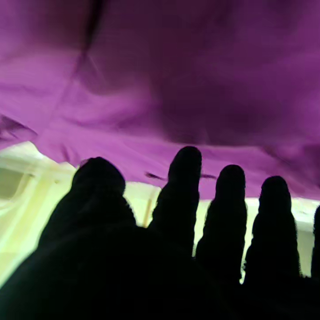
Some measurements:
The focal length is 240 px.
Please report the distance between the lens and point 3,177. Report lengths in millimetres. Point 3,177 lies at roughly 766 mm from the camera.
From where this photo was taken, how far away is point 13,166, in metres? Seen from the camera, point 13,166 lies at a depth of 0.769 m.
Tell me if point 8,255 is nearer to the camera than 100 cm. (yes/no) yes
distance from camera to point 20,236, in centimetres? Looking through the camera, point 20,236 is about 69.9 cm away.
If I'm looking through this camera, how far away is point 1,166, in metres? Point 1,166 sits 0.769 m from the camera.
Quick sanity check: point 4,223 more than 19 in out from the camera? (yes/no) yes
